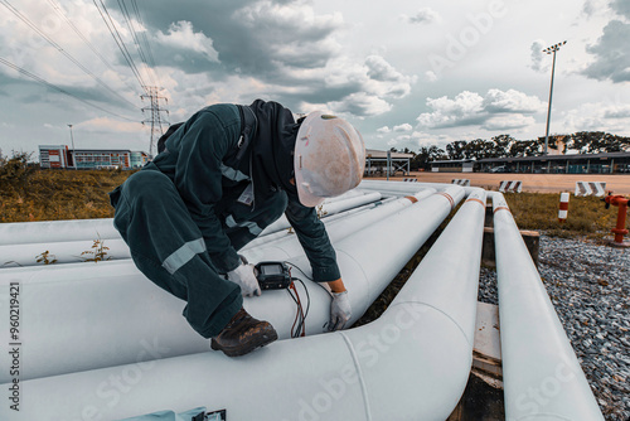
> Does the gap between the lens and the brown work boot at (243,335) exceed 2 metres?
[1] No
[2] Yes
[1] No
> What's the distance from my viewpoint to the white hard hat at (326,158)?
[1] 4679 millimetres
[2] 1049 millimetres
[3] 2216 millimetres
[2] 1049 millimetres
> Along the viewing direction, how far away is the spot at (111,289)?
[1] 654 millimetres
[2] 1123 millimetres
[2] 1123 millimetres
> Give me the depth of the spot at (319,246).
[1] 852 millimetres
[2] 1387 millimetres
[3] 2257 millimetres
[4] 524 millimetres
[2] 1387 millimetres
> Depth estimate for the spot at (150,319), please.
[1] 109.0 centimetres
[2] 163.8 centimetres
[1] 109.0 centimetres
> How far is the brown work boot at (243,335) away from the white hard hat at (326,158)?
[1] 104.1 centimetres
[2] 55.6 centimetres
[2] 55.6 centimetres
